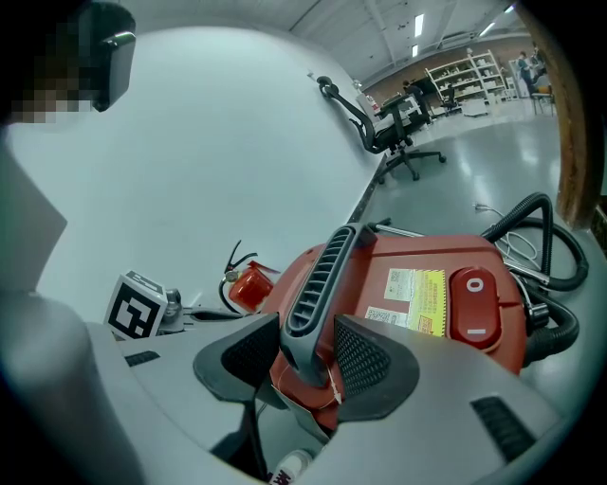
Measured from the camera, the spot at (x=322, y=260) is 5 in away.
The spot at (x=376, y=242) is at a depth of 6 in.
In the comparison between the spot at (x=331, y=254) and the spot at (x=313, y=241), the closer to the camera is the spot at (x=331, y=254).
The distance from the camera to the spot at (x=231, y=205) is 19 in.
Judging by eye, the spot at (x=204, y=206) is 17 in from the camera.
The distance between the lens and the spot at (x=372, y=239) is 6 in.
The distance of the spot at (x=372, y=239) from the spot at (x=231, y=205) is about 20 in.
